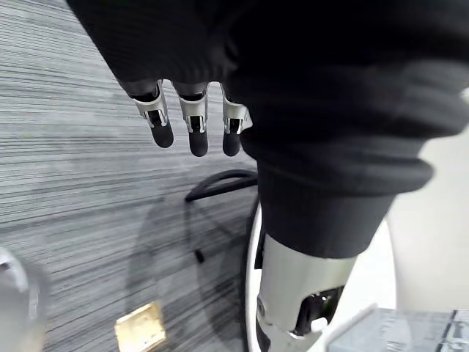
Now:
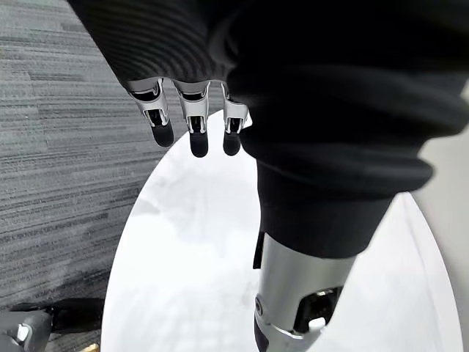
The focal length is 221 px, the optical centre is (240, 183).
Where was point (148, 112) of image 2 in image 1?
on the gripper
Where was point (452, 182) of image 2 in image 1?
hidden
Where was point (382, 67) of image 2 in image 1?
on the gripper
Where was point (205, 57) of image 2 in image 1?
on the gripper
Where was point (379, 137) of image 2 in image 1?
on the gripper
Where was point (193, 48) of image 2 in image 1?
on the gripper
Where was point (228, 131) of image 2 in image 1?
on the gripper
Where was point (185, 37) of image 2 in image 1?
on the gripper
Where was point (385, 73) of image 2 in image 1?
on the gripper
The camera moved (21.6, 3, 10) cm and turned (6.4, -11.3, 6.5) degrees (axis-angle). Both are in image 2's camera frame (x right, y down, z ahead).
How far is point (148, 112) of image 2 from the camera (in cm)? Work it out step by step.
In image 1: it moves with the camera, so can't triangulate
Depth ≈ 15.5 cm
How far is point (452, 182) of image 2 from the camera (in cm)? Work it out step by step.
In image 1: hidden, so can't triangulate
Depth ≈ 55.1 cm
